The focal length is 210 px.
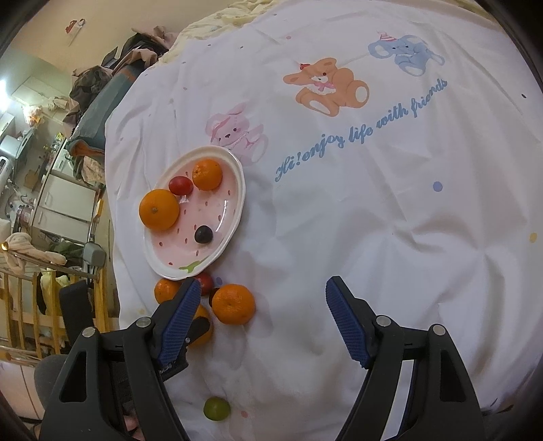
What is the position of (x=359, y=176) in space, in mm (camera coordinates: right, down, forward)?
(96, -49, 189)

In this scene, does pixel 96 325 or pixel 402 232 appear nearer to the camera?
pixel 402 232

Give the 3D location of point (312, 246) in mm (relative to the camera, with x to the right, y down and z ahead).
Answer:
(45, 19, 190)

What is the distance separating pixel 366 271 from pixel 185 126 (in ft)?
1.246

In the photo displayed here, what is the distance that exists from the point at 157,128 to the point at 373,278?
516 millimetres

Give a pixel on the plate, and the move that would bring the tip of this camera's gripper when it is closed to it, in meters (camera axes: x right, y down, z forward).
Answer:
[242,190], offset (-0.026, -0.077, 0.109)

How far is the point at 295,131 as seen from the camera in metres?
0.234

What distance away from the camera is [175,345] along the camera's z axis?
2.92 inches

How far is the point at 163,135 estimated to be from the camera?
0.391 meters

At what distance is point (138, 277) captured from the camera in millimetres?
291

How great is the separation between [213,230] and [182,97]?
1.047 feet

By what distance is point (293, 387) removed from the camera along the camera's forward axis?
14.8 cm

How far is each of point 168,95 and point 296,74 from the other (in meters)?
0.393

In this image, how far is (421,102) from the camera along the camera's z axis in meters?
0.160

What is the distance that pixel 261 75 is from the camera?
0.989ft

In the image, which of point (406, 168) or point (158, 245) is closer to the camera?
point (406, 168)

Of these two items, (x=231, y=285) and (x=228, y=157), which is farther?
(x=228, y=157)

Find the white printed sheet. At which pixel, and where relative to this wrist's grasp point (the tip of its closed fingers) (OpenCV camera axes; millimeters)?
[373, 221], offset (102, -41, 48)

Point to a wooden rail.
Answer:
[31, 305]

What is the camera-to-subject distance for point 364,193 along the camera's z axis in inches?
7.25
